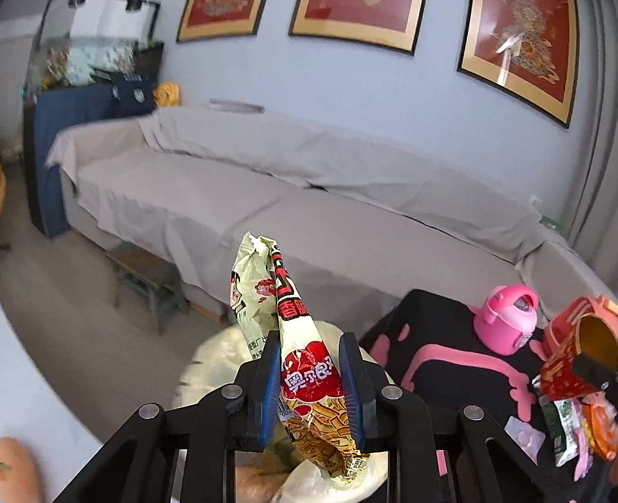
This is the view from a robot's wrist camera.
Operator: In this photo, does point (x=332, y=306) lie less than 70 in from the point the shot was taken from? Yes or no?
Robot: Yes
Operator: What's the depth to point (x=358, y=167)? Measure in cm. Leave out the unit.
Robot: 115.0
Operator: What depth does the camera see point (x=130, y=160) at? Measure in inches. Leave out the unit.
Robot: 44.7
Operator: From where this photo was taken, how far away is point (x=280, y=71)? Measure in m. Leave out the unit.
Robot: 1.308
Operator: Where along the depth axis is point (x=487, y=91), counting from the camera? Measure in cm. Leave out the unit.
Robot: 98.9
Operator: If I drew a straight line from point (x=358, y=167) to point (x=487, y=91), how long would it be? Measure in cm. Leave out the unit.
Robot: 82.9
